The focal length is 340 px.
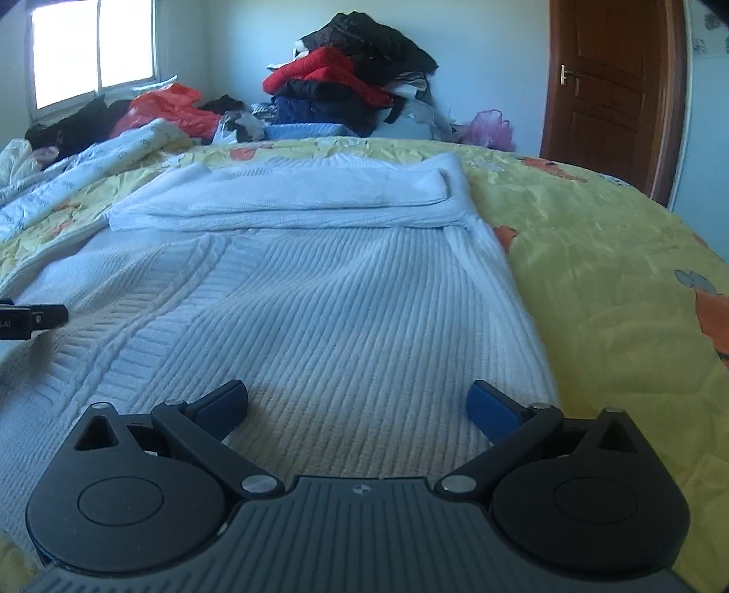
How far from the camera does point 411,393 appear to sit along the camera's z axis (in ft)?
0.471

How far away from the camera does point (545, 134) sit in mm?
1753

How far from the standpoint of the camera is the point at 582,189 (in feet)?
1.357

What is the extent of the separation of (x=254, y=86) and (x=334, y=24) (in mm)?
1016

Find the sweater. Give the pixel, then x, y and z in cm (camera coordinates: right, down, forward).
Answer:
[319,296], at (-2.4, -0.5, 19.6)

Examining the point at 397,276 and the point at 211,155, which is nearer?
the point at 397,276

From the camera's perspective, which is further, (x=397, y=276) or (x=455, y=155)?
(x=455, y=155)

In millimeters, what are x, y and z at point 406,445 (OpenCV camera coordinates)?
(18, 54, 124)

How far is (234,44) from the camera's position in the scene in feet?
6.549

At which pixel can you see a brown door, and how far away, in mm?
(610,86), 1362 mm

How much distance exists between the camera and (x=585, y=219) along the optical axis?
323 millimetres

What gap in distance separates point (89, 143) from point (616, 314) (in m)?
1.305

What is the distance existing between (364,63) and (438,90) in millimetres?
607

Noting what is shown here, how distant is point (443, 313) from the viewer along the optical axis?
0.185 m

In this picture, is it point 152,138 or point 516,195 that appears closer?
point 516,195

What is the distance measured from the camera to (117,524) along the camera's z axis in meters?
0.037

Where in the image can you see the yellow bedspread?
(615,283)

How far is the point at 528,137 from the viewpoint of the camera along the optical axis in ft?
5.936

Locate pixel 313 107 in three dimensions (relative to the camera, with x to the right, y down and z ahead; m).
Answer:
(-0.226, -0.955, 1.439)

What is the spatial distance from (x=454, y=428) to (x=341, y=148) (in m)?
0.521
